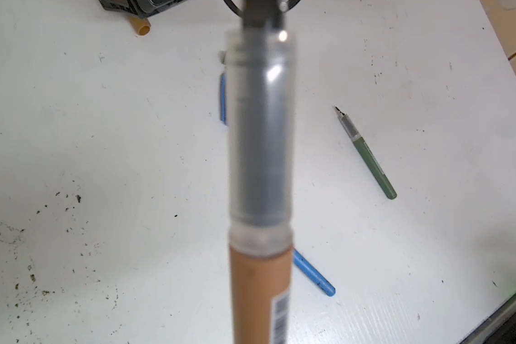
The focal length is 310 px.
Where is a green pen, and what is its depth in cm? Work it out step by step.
Pixel: (353, 132)
Endpoints: (338, 108), (393, 198)
Size in the image = sqrt((393 - 338)**2 + (198 - 108)**2) = 105 px
True size ~ 12.2 cm
Distance from the camera = focal length * true size / size in the image = 310 * 12.2 / 105 = 36.0 cm
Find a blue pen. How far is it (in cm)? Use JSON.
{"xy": [301, 263], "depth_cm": 29.8}
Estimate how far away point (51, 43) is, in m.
0.270
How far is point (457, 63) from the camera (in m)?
0.491
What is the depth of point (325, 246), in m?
0.322
